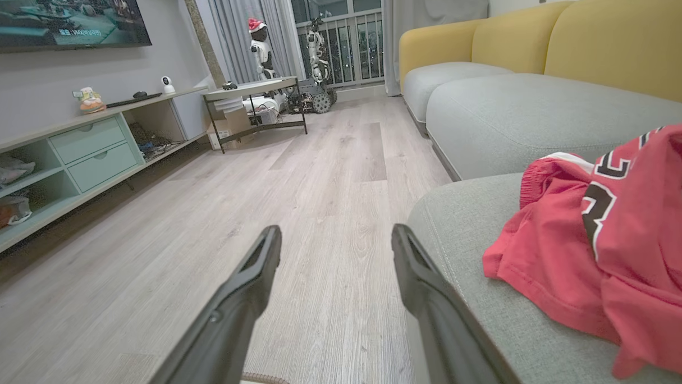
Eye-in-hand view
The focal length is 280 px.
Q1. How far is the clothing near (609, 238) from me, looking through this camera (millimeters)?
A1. 207 mm.

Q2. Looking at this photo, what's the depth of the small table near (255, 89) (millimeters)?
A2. 1997 mm.

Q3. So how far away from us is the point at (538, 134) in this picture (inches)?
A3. 27.3 in.

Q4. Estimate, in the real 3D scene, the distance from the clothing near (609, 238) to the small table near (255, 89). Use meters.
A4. 2.112 m.

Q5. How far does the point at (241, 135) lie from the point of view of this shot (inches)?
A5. 93.0 in.

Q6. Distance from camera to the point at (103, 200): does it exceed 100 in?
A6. No.

